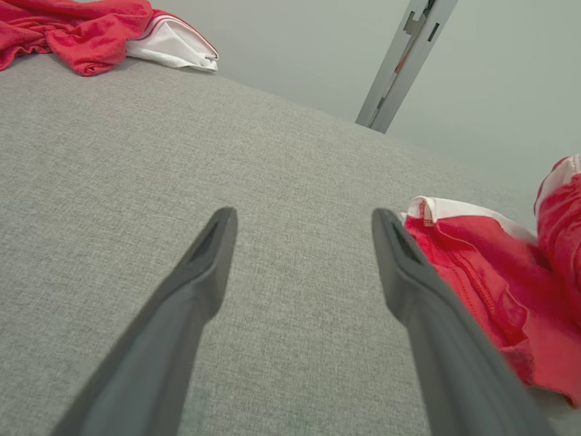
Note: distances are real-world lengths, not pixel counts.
- range the spot at [245, 81] to the spot at [141, 151]: 51.9 cm
- the spot at [141, 151] z-depth: 25.5 cm
- closest between the spot at [259, 60] and the spot at [48, 336]: The spot at [48, 336]
- depth to the spot at [391, 361]: 19.4 cm
- sensor-to-spot at [462, 231] distance: 24.7 cm
- the spot at [553, 148] to the spot at [462, 231] dist: 72.2 cm
